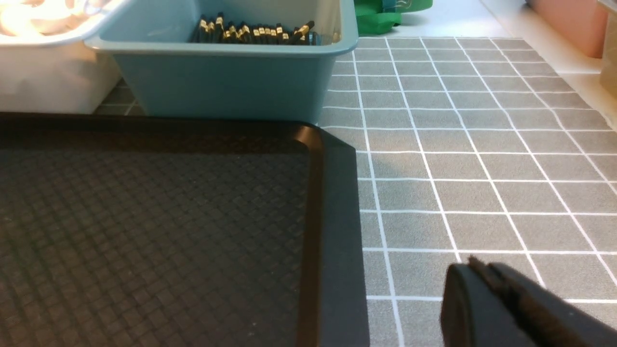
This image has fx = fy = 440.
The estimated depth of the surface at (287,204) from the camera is 13.6 inches.
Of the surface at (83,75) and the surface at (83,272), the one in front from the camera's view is the surface at (83,272).
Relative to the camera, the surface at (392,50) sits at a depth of 22.9 inches.
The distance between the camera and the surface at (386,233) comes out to 12.9 inches.
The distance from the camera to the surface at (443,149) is 16.2 inches.
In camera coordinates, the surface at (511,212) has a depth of 13.7 inches.
